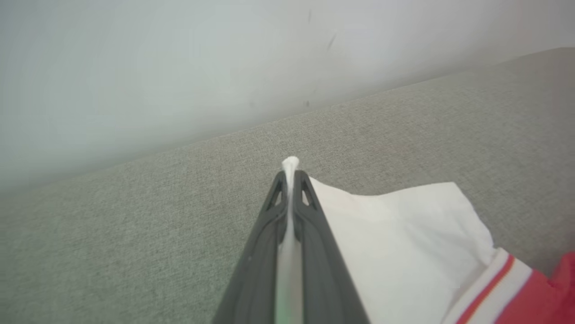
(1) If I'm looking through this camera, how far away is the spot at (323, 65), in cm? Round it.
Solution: 31
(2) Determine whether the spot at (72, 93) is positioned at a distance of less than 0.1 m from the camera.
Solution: no
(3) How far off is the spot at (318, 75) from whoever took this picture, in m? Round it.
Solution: 0.32
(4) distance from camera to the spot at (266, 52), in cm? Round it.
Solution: 27
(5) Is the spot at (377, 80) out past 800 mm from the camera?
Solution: no
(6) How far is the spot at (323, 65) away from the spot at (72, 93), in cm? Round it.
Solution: 30
